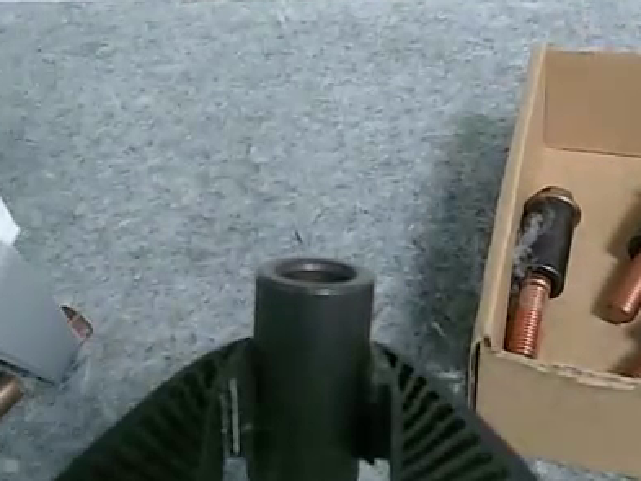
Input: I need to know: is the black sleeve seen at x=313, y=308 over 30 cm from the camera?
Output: no
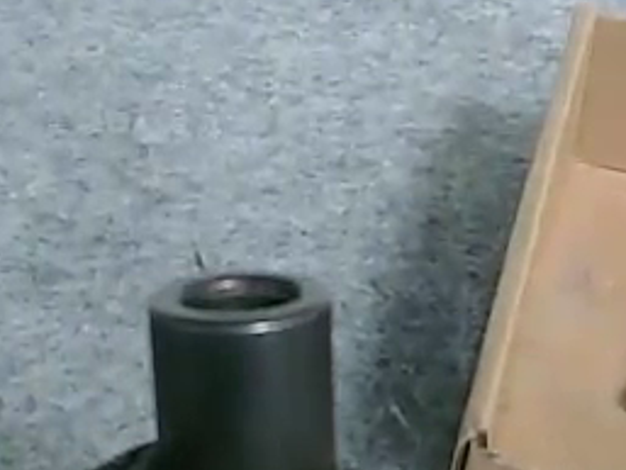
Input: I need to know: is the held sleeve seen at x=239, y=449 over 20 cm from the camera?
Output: no
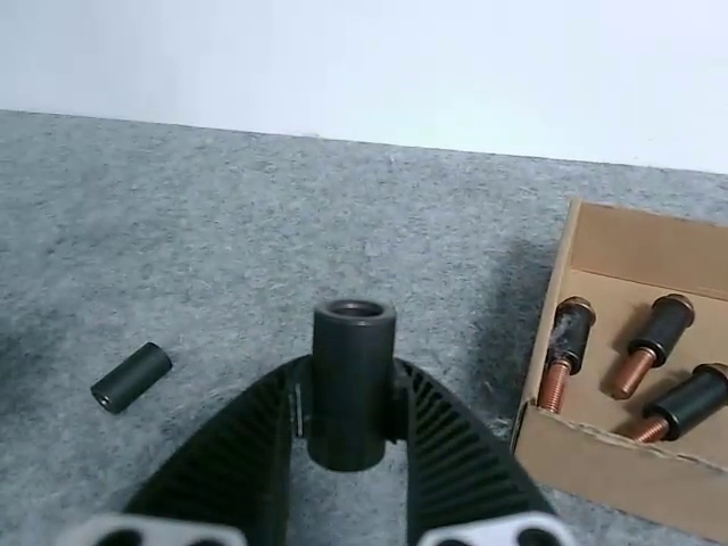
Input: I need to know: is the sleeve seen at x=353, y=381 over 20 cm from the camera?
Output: no
